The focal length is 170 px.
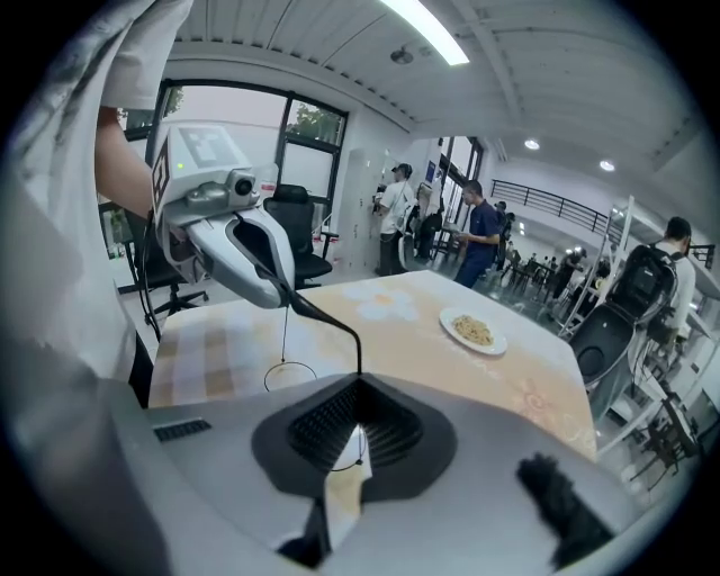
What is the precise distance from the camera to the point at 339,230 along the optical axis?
2.558 meters

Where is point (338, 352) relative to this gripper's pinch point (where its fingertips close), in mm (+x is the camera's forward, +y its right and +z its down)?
(111, -29, 32)

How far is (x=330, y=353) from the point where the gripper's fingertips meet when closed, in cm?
11.7

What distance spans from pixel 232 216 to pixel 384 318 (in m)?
0.274

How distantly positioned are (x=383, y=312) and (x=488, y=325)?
243 millimetres

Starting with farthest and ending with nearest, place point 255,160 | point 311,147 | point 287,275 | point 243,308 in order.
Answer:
point 311,147, point 255,160, point 243,308, point 287,275

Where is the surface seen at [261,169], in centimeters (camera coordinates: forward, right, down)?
(143.8, -112.1, -131.2)

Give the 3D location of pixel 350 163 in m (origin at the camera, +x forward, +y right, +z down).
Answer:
(2.143, -0.208, -1.858)

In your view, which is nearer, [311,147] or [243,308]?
[243,308]

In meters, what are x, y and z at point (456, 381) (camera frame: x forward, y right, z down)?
(0.197, 0.125, 0.126)

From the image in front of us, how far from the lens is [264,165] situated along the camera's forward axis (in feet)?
4.747

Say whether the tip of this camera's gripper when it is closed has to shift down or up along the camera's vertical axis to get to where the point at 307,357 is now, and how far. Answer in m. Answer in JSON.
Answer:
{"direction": "down", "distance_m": 0.033}

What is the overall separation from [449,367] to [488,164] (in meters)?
5.942

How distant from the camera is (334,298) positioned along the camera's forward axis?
343 millimetres

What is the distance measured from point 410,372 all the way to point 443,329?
14.7cm

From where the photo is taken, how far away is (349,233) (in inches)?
94.02

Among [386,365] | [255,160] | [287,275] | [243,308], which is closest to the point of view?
[287,275]

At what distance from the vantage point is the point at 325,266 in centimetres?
154.6

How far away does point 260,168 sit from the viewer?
1.432 meters

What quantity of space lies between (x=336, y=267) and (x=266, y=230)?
2.585 meters

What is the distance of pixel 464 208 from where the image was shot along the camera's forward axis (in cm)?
393.7

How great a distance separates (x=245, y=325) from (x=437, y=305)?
1.313 ft

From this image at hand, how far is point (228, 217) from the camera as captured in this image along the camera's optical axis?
0.426 feet

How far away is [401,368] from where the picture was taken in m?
0.210

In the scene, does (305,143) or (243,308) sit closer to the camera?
(243,308)

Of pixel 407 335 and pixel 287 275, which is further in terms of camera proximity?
pixel 407 335

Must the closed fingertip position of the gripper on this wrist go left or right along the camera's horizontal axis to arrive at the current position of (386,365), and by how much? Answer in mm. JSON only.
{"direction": "right", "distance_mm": 36}
